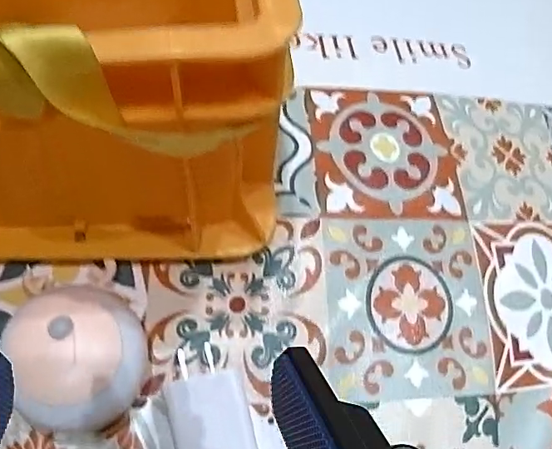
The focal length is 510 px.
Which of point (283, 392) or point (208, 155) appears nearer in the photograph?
point (283, 392)

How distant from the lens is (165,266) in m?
0.265

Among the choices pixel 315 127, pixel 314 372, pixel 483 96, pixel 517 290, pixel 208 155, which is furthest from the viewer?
pixel 483 96

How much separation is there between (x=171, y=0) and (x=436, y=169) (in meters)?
0.202

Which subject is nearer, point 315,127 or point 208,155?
point 208,155

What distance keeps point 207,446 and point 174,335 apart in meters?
0.064

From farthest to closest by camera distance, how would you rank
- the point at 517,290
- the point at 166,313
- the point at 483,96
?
the point at 483,96 → the point at 517,290 → the point at 166,313

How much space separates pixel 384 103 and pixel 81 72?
24.2 centimetres

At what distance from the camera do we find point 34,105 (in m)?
0.144

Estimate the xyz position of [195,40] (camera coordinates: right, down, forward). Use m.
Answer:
(-0.022, -0.054, 0.143)

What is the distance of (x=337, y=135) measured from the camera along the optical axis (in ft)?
1.043

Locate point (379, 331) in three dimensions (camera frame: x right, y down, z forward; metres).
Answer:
(0.055, 0.054, 0.258)

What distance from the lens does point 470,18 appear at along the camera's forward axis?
15.68 inches

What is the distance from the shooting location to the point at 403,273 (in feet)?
0.903

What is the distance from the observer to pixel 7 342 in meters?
0.207

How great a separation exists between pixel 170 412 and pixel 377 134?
0.687 ft

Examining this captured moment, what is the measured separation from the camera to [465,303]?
0.270 m

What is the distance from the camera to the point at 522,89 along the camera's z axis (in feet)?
1.180

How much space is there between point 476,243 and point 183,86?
20.7 cm

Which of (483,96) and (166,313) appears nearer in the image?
(166,313)

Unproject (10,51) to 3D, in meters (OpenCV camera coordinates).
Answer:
(-0.072, -0.050, 0.125)

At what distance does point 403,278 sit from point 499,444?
10.5cm

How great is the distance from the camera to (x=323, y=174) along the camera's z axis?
303 millimetres
